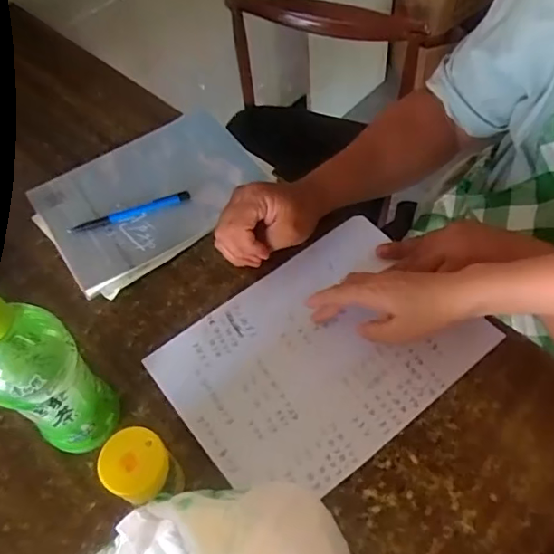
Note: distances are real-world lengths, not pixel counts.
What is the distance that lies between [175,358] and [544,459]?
0.352 meters

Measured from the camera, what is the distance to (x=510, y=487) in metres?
0.446

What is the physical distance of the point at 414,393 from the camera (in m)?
0.493

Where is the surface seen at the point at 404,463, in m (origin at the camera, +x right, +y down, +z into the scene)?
(0.112, 0.164, 0.460)

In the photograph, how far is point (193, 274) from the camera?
576mm

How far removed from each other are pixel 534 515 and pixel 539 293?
0.618ft

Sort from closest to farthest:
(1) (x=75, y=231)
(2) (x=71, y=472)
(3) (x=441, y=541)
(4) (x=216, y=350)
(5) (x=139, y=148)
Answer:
(3) (x=441, y=541)
(2) (x=71, y=472)
(4) (x=216, y=350)
(1) (x=75, y=231)
(5) (x=139, y=148)

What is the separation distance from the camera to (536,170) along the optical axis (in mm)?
589

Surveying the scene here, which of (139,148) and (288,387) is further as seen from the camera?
(139,148)

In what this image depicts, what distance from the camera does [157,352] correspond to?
0.527m

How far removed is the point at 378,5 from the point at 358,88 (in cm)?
29.9

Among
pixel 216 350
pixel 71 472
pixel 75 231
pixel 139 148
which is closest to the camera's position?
pixel 71 472

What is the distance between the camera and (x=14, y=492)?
1.508ft

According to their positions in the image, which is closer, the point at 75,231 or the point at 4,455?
the point at 4,455

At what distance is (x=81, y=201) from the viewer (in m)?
0.626

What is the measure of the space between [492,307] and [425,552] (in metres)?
0.206

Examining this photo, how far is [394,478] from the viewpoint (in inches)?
17.85

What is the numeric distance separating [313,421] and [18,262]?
37.8cm

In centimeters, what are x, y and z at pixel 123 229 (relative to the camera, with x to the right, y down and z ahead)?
(-17.6, -5.5, 60.0)

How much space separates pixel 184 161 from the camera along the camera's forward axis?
650mm

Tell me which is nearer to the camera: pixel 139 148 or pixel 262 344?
pixel 262 344

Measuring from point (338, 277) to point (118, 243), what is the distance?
0.816 ft

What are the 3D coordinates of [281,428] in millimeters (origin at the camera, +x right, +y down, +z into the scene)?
(5, 139, 479)
